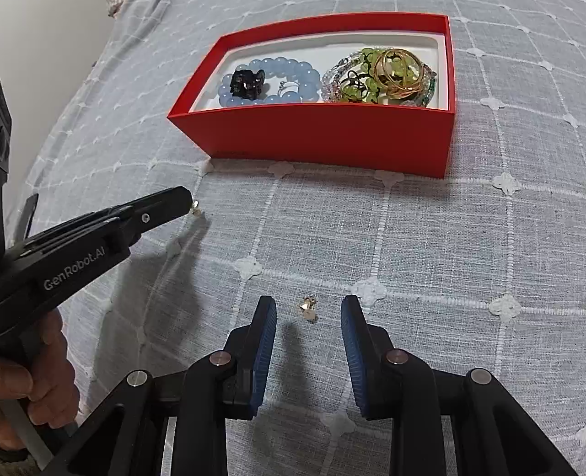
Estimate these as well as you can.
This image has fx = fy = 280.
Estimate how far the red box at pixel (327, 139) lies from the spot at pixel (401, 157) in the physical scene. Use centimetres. 4.2 centimetres
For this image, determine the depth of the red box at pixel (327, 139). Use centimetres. 14.9 centimetres
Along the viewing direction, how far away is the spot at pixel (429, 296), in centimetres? 12.3 centimetres
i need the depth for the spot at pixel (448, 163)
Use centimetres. 14.4 centimetres
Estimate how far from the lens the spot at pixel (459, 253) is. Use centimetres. 12.4 centimetres
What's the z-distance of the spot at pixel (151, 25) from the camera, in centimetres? 51.5 centimetres
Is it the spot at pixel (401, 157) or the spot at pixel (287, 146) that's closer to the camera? the spot at pixel (401, 157)
